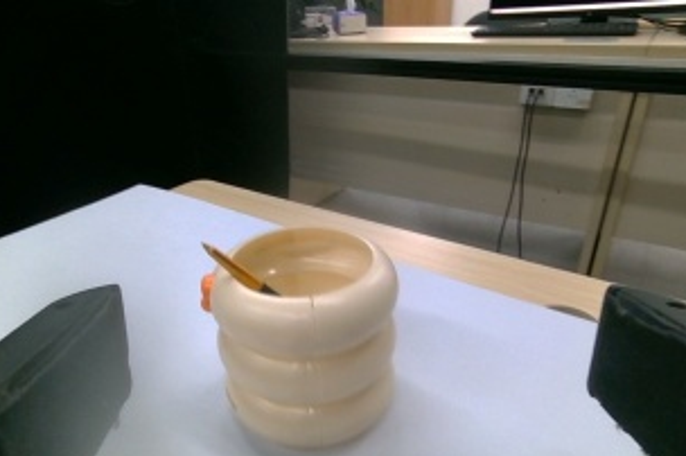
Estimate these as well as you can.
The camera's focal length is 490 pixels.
Is the holder small enough across to fit a 43 millimetres opening? Yes or no?
Answer:
No.
I'd like to know the distance between the holder located at (308, 332) and the thin yellow stick located at (238, 272). I need it in millimetres. Just the number.
Answer:
50
